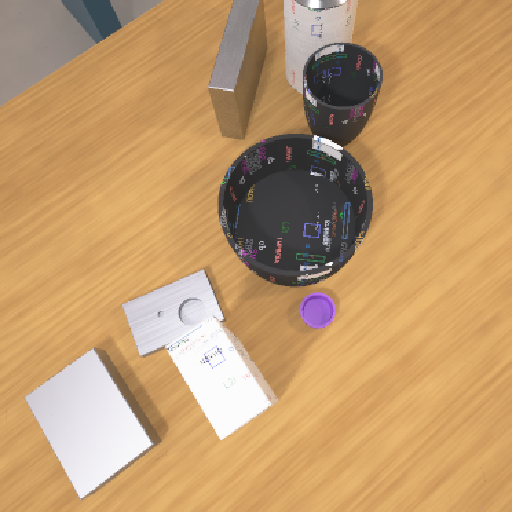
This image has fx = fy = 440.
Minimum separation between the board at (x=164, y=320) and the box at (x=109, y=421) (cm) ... 2.5 centimetres
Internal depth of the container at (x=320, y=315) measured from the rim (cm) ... 1.1 centimetres
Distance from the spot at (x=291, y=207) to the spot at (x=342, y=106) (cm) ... 12.1 centimetres
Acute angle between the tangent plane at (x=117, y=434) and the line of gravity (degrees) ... 90 deg
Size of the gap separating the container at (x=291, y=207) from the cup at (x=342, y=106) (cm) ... 1.2 centimetres
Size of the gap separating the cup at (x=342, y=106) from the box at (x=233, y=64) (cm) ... 5.7 centimetres
